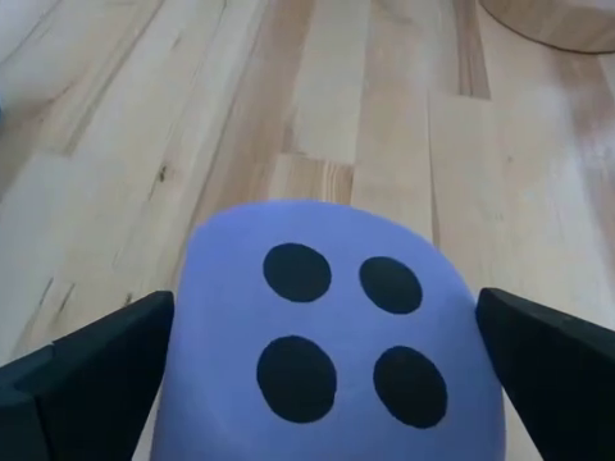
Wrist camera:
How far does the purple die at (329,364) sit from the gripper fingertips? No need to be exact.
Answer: 0.02 metres
